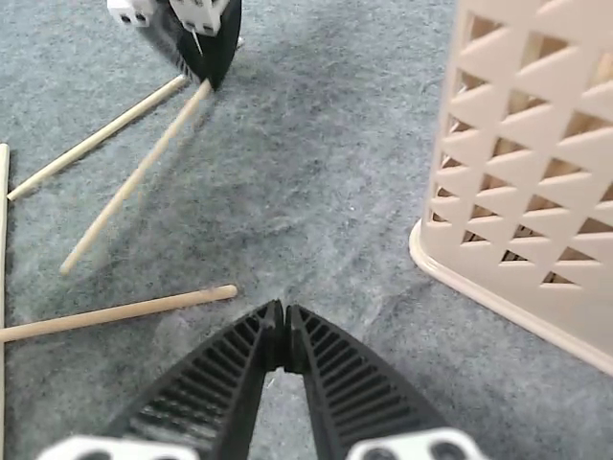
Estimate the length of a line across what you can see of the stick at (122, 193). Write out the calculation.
Actual span ~ 14.4 cm
Opposite edges: (61, 272), (209, 82)
Apparent span = sqrt((209 - 61)**2 + (272 - 82)**2) = 241 px
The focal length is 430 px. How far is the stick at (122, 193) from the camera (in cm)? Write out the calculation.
Depth = focal length * actual span / apparent span = 430 * 14.4 / 241 = 25.7 cm
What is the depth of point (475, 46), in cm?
11.1
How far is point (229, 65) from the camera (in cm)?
27.2
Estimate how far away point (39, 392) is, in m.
0.180
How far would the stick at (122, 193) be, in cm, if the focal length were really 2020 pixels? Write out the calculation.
Depth = focal length * actual span / apparent span = 2020 * 14.4 / 241 = 120.7 cm
